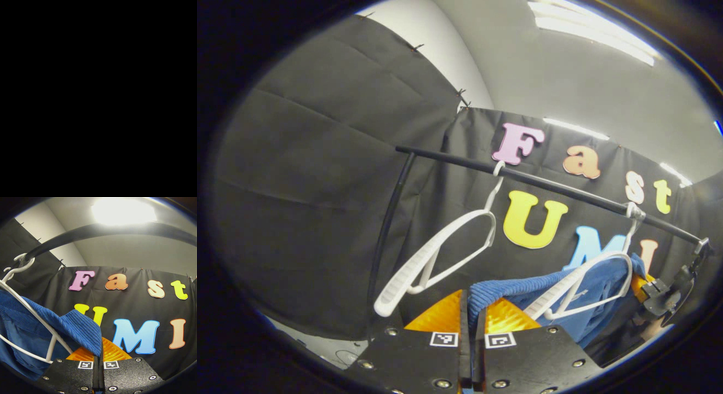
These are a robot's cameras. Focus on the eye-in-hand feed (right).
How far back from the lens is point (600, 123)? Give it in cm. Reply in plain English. Somewhere near 179.7 centimetres.
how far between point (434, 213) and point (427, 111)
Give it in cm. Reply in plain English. ~72.1 centimetres
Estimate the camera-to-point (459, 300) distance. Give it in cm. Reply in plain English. It's about 10.4 centimetres away.
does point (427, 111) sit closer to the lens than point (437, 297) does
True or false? False.
